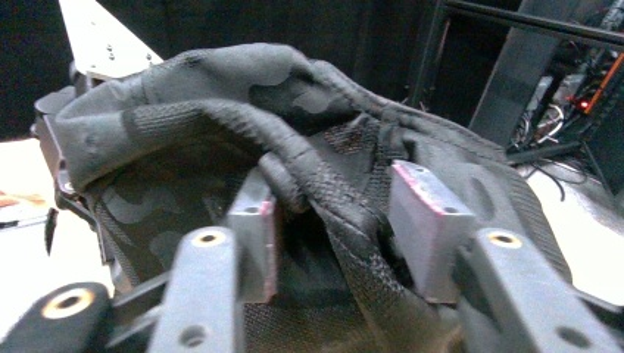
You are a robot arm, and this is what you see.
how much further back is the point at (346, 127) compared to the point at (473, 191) 31 mm
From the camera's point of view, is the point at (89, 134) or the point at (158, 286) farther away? The point at (89, 134)
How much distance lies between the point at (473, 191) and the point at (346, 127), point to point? 63 mm
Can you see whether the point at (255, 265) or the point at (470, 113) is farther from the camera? The point at (470, 113)
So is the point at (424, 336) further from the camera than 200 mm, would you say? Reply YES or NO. NO
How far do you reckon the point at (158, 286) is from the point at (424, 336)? 74 mm
